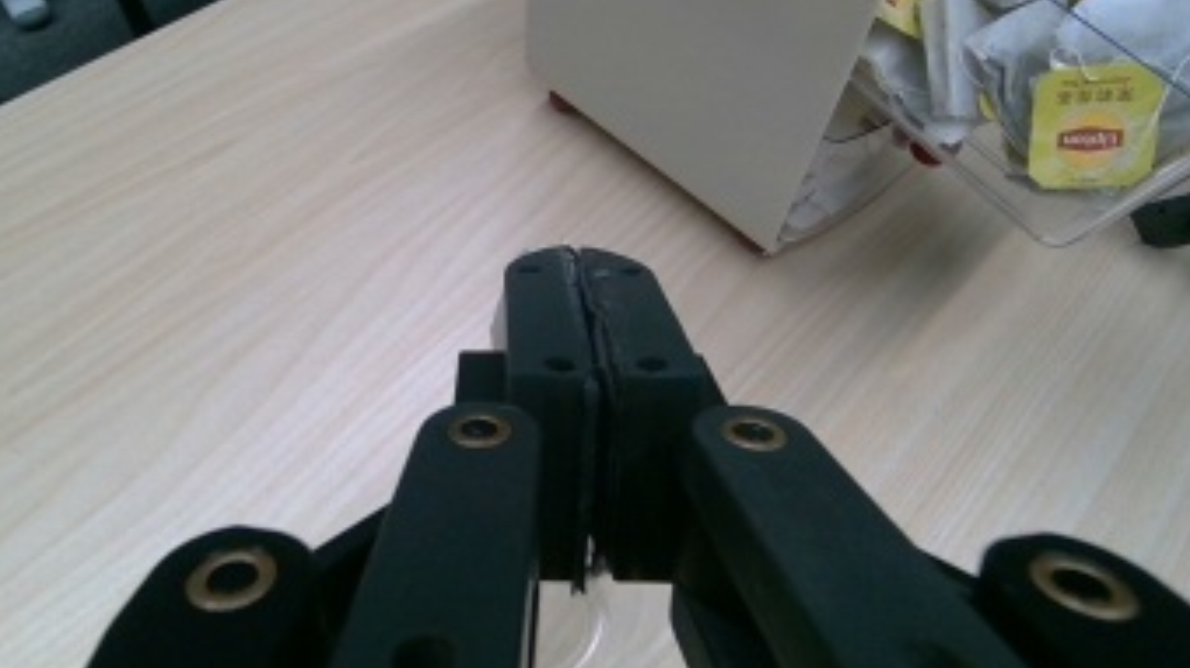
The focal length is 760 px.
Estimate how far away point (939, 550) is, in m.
0.26
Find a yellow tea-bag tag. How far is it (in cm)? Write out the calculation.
Pixel: (1097, 103)
Endpoints: (1097, 68), (1097, 187)
Span in pixels = 187 − 68 = 119 px
Actual span ≈ 3.3 cm
Depth = focal length × actual span / span in pixels = 760 × 3.3 / 119 = 21.1 cm
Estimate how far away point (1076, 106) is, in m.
0.21
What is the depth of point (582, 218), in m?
0.35
